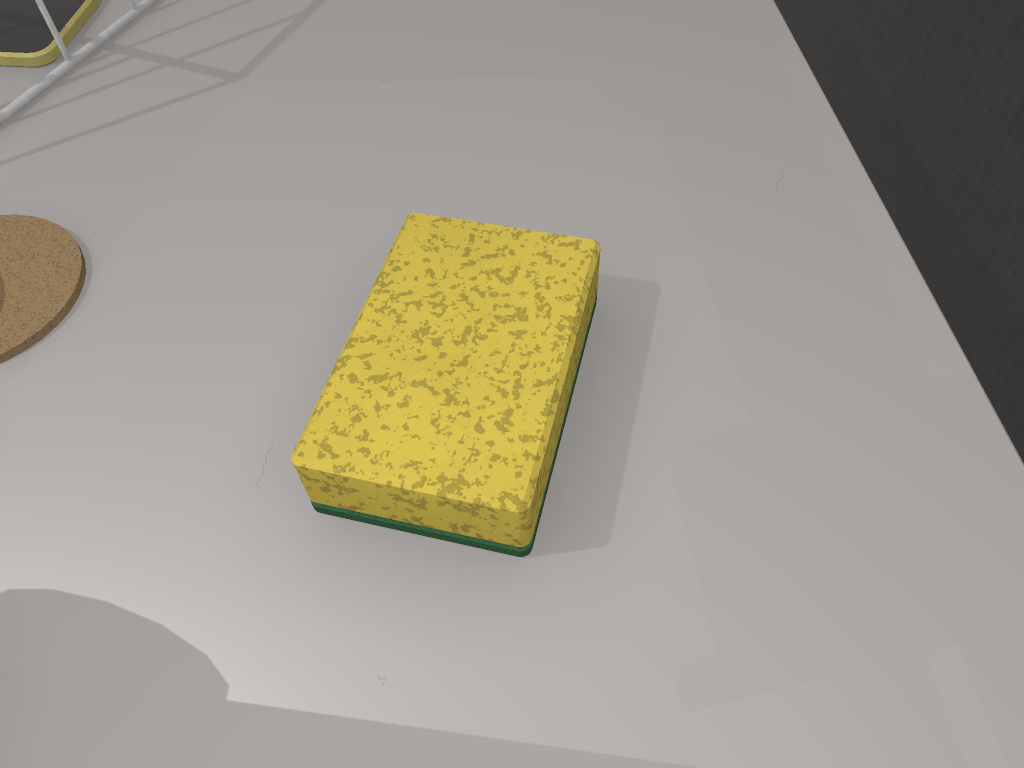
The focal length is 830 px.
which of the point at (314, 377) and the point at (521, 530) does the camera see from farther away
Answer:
The point at (314, 377)
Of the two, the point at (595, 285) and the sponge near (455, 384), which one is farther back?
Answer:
The point at (595, 285)
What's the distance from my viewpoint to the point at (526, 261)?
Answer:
Roughly 29.1 cm
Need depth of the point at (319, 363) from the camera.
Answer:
Roughly 30.8 cm
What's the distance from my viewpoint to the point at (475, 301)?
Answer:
Roughly 28.1 cm
